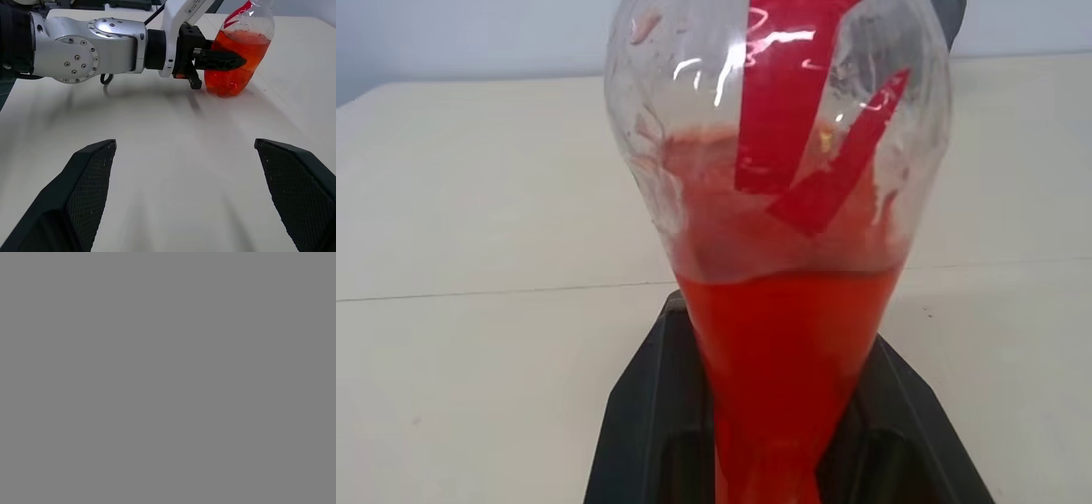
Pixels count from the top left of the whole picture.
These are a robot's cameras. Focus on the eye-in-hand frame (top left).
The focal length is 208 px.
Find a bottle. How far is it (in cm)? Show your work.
Location: (239, 53)
Edges: (216, 35), (263, 58)
Apparent size = sqrt((263 - 216)^2 + (58 - 35)^2) = 52 px
Physical size: about 7.6 cm
Depth = focal length * physical size / apparent size = 208 * 7.6 / 52 = 30.4 cm
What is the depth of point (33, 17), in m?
0.205
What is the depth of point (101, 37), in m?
0.230
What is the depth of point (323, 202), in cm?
6.0
